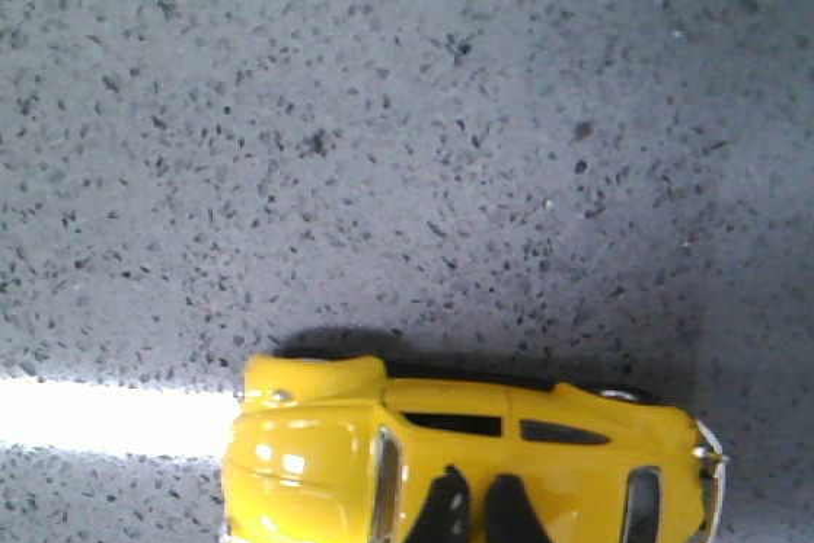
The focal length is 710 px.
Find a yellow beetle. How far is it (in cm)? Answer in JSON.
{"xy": [341, 444], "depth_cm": 14.2}
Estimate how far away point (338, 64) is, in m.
0.159
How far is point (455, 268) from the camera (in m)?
0.165
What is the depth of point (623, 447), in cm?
14.0
